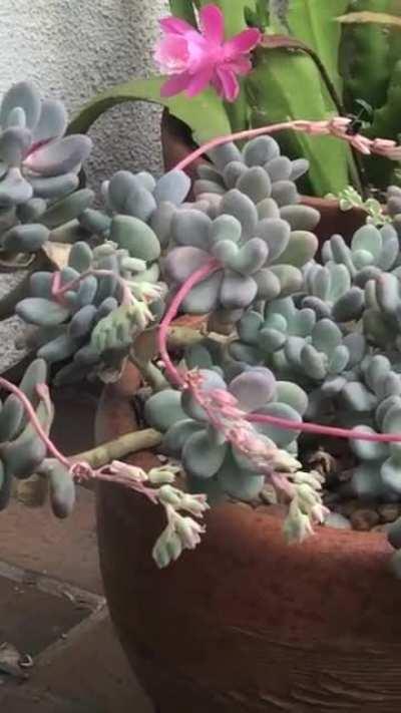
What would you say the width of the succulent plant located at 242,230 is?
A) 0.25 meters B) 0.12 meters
B)

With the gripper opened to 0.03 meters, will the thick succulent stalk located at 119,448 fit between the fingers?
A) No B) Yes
B)

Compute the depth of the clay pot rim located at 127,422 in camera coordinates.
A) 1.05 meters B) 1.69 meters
B)

